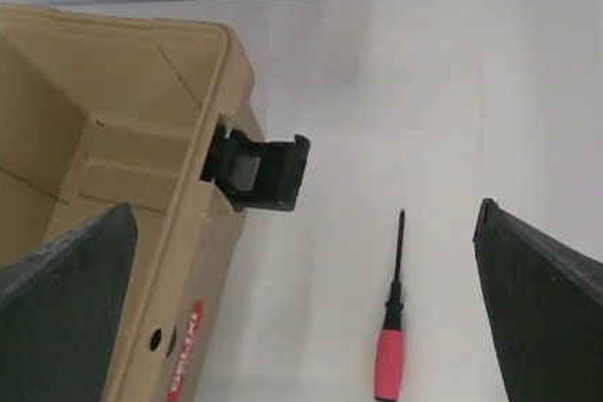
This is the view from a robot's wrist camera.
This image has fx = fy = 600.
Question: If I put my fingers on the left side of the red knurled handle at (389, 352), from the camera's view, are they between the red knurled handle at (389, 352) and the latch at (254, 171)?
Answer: yes

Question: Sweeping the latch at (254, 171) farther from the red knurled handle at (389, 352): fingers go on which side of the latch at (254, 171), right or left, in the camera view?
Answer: right

